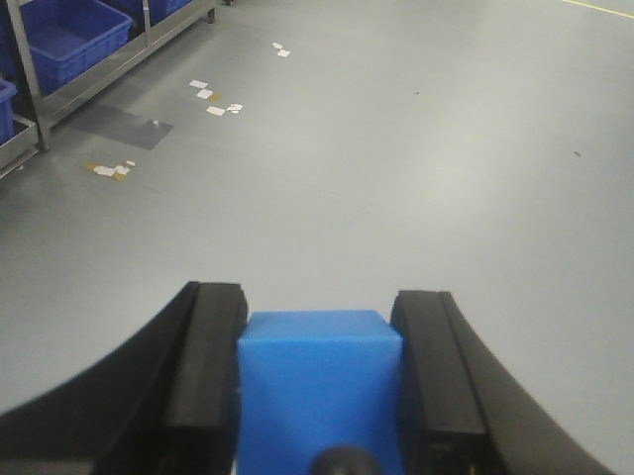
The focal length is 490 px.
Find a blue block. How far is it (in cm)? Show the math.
Location: (319, 397)
Opposite edges: (320, 311), (320, 451)
Size in pixels = 451 - 311 = 140 px
Real size ≈ 3.3 cm
Depth = focal length * real size / size in pixels = 490 * 3.3 / 140 = 11.6 cm
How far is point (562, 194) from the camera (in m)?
1.79
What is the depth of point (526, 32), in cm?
282.8
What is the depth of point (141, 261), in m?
1.37
